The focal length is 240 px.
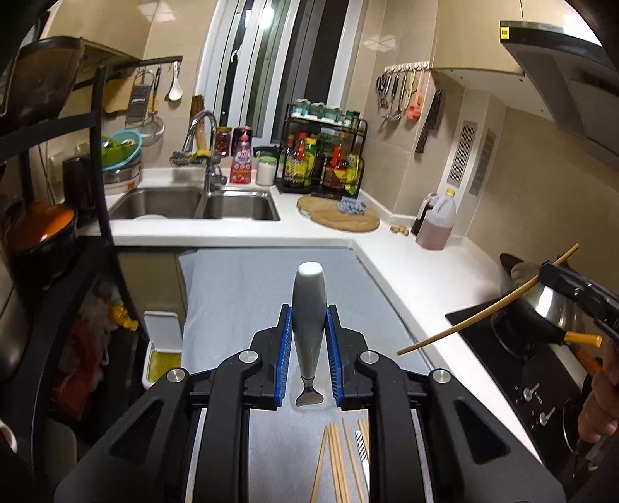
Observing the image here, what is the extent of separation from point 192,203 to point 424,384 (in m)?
1.136

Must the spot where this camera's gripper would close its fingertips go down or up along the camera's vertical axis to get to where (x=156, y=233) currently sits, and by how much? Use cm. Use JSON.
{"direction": "up", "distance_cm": 8.9}

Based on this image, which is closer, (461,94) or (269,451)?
(269,451)

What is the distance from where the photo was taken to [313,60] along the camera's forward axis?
0.976 meters

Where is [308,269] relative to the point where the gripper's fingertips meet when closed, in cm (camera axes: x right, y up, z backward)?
(-0.1, 2.7, 2.7)

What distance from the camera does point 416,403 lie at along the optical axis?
6.3 cm

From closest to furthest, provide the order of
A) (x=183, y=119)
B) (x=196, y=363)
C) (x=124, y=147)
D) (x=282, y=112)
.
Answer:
(x=196, y=363) < (x=124, y=147) < (x=183, y=119) < (x=282, y=112)

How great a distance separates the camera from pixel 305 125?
1.036m

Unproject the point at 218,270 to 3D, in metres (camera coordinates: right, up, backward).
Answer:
(-0.247, -0.051, -0.612)

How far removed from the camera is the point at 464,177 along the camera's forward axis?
0.799m

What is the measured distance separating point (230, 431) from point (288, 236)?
0.710m

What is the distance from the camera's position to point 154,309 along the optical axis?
0.750 metres

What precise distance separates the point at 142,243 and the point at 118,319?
13.19 inches

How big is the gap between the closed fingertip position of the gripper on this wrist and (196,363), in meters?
0.367

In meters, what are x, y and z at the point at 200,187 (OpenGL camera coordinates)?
(-0.521, 0.302, -1.016)

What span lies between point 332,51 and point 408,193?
35.46 inches

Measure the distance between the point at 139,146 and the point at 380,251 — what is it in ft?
3.610

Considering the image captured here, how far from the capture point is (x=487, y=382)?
0.352 meters

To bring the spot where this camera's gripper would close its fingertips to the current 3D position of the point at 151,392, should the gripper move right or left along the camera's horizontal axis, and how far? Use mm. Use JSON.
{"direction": "left", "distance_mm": 51}

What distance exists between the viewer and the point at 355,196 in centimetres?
118.5

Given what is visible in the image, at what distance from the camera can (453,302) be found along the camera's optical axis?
1.930 feet

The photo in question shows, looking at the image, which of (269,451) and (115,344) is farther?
(115,344)

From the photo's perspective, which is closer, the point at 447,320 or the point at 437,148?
the point at 447,320

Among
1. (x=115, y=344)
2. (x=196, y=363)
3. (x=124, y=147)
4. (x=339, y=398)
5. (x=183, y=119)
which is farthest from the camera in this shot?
(x=183, y=119)

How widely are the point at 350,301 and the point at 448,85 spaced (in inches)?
36.70

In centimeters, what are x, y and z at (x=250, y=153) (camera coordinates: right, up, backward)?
(-28.6, 46.9, -104.6)

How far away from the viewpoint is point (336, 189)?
1153 millimetres
